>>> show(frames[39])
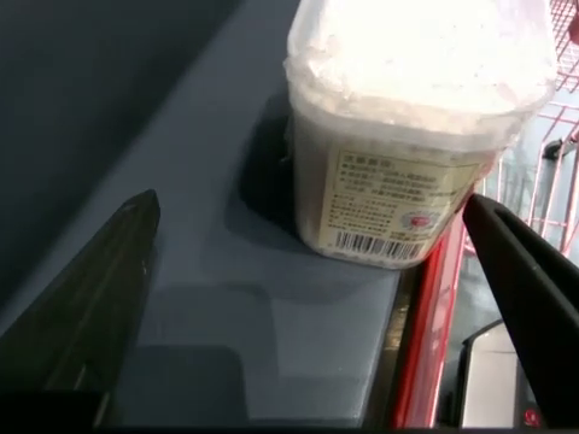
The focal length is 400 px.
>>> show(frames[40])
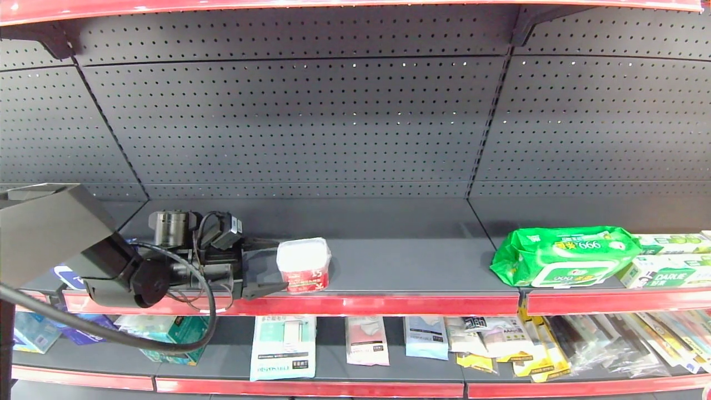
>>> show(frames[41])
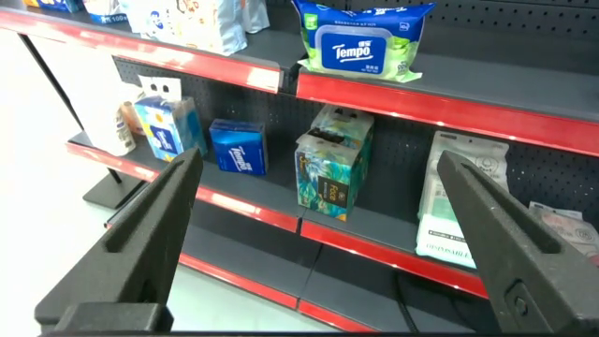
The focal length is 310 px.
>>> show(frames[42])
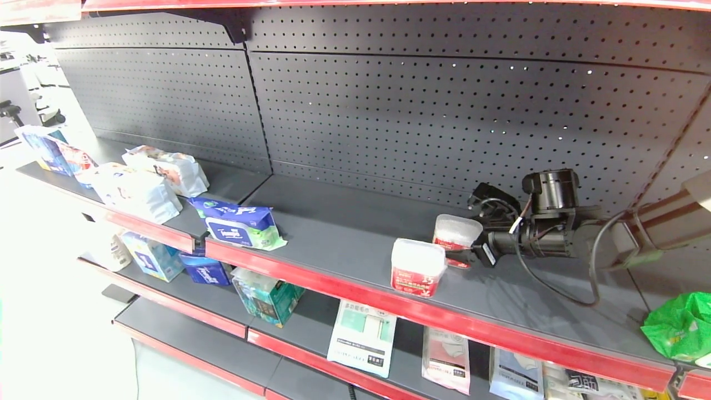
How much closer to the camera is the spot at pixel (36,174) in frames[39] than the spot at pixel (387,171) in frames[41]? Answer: 69.6 cm
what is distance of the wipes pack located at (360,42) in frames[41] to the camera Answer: 43.6 cm
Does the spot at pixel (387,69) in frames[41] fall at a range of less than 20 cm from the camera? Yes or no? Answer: no
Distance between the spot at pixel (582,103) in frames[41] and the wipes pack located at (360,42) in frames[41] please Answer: 30.6 cm
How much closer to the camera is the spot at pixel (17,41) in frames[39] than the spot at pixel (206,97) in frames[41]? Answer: 77.9 cm
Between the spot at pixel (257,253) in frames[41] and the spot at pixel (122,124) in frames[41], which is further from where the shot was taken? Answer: the spot at pixel (257,253) in frames[41]
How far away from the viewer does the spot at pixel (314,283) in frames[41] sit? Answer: 101.0 cm
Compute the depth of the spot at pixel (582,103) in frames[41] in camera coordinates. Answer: 41.2 cm
